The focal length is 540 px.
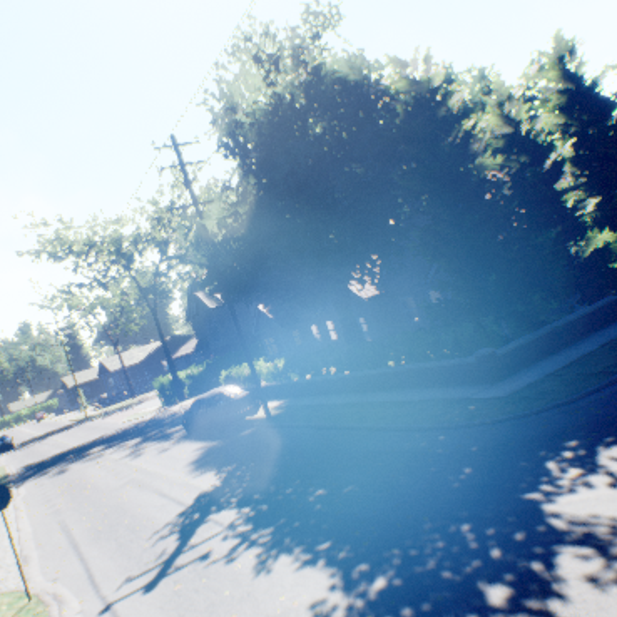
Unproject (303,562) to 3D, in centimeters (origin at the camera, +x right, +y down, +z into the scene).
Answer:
(-13, 391, 832)

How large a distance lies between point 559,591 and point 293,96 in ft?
54.4

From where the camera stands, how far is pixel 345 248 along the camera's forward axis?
21.2 m

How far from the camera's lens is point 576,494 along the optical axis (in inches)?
322

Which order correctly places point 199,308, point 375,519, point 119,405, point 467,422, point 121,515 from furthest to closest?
point 119,405
point 199,308
point 121,515
point 467,422
point 375,519

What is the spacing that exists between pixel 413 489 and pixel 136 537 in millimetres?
6353

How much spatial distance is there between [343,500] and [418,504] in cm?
165

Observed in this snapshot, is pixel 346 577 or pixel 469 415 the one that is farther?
pixel 469 415

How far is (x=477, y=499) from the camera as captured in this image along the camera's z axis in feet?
29.1

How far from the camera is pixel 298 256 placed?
20.5m

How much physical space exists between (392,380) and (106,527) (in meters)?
10.6

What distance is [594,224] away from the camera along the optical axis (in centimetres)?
2324

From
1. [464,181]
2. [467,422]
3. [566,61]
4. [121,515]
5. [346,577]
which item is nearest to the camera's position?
[346,577]

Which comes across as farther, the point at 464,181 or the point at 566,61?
the point at 566,61

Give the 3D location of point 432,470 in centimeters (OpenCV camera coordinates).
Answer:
(226, 308, 1066)

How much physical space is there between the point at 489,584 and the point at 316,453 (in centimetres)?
805

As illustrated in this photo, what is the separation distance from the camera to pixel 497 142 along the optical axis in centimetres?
2058

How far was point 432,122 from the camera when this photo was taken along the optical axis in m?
18.6

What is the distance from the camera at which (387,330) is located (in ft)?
110

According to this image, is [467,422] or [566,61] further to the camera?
[566,61]

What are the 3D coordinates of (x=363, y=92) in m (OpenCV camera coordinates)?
(2.07, -8.72, 22.28)

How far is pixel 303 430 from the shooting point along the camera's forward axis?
58.1ft

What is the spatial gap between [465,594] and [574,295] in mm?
17108
